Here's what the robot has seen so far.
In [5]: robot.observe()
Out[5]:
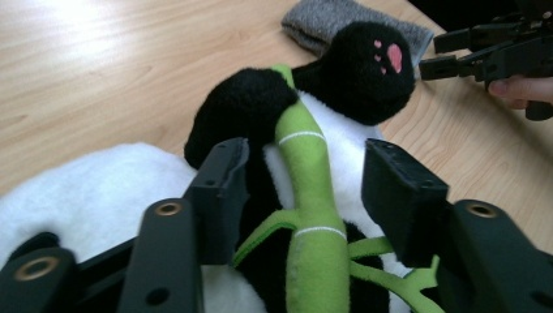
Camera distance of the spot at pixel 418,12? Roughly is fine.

44 centimetres

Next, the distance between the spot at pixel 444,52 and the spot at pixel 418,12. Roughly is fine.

11 centimetres

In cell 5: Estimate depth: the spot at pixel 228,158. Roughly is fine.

9 centimetres

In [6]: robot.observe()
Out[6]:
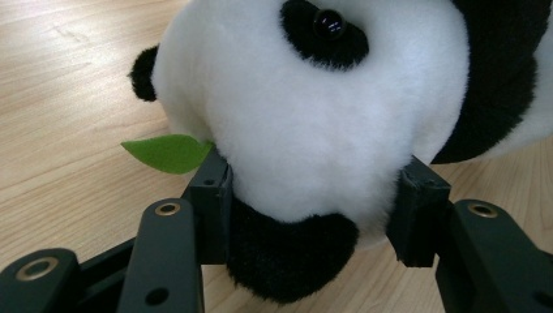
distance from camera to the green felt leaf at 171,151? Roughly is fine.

11 centimetres

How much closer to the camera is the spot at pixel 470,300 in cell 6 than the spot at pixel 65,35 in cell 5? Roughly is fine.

18 centimetres

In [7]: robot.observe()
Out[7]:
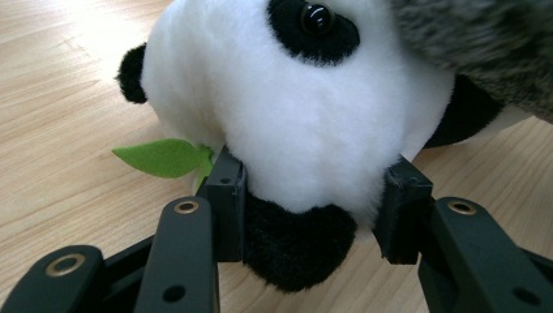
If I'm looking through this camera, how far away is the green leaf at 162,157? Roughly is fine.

11 centimetres

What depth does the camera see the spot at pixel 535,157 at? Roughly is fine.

21 centimetres

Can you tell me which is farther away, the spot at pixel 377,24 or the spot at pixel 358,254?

the spot at pixel 358,254

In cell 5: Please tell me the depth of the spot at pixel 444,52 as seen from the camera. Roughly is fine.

37 centimetres

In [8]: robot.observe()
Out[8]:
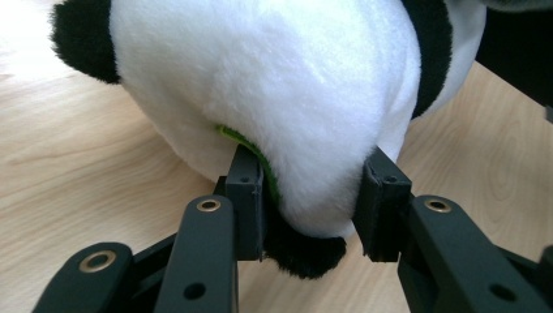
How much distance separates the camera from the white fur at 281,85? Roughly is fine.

7 centimetres

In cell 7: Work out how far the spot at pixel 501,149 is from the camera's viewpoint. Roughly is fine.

21 centimetres

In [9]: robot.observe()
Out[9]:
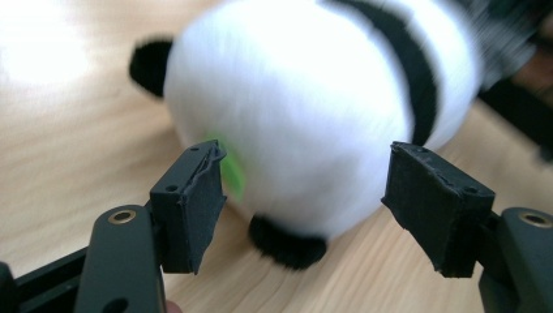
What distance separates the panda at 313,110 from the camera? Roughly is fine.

12 centimetres

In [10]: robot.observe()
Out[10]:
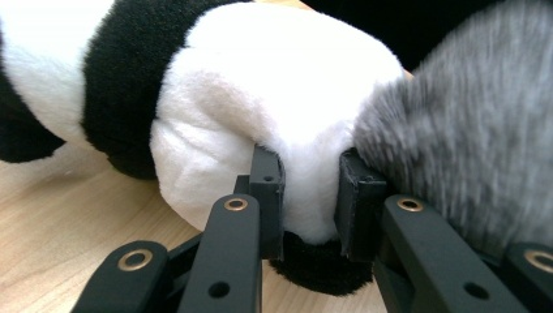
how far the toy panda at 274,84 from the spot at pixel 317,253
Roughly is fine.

6 centimetres

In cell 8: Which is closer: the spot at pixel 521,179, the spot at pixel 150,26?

the spot at pixel 150,26

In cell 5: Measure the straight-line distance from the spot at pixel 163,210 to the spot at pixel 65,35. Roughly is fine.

26 centimetres

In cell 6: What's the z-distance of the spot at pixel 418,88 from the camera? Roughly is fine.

7 centimetres

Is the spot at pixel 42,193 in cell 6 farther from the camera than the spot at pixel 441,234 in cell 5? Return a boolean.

true

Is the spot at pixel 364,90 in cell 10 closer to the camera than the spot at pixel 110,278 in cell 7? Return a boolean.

false

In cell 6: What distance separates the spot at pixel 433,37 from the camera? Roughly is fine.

7 centimetres

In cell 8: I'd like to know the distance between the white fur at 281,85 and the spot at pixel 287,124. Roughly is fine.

1 centimetre

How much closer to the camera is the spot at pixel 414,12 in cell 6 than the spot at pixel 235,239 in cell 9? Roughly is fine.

9 centimetres

